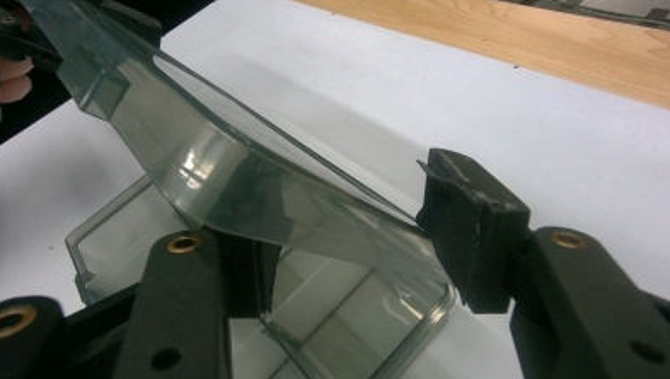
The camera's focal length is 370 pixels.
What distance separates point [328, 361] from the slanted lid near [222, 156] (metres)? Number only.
0.148
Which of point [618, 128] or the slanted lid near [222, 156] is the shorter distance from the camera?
slanted lid near [222, 156]
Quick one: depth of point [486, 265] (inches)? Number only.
3.1
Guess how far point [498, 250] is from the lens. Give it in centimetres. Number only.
7.8
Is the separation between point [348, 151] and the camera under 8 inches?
No
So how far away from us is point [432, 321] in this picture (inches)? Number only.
7.1
